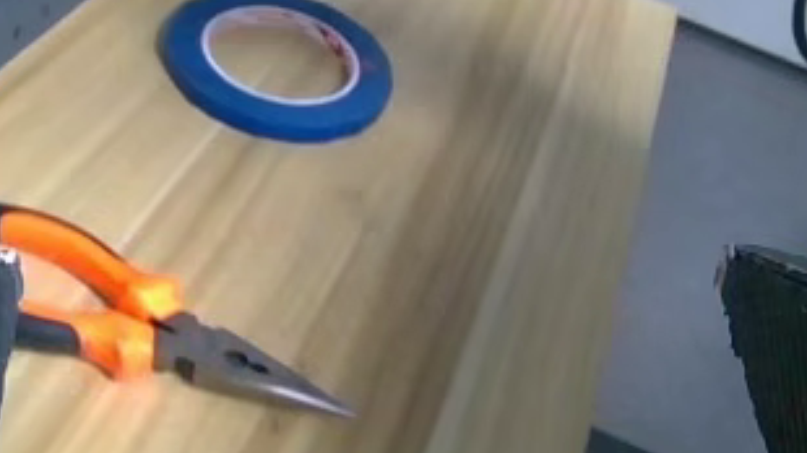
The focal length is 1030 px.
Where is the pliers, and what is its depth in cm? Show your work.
Pixel: (141, 334)
Endpoints: (126, 377), (174, 280)
Size in pixels = √((174 − 126)² + (377 − 280)²) = 108 px
Physical size ≈ 3.9 cm
Depth = focal length × physical size ÷ size in pixels = 1030 × 3.9 ÷ 108 = 37.2 cm
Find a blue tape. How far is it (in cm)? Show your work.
Pixel: (326, 118)
Endpoints: (163, 37), (388, 93)
Size in pixels = √((388 − 163)² + (93 − 37)²) = 232 px
Physical size ≈ 11.0 cm
Depth = focal length × physical size ÷ size in pixels = 1030 × 11.0 ÷ 232 = 48.8 cm
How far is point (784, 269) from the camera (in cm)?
9.4
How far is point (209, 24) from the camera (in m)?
0.50
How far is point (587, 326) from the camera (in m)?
0.42
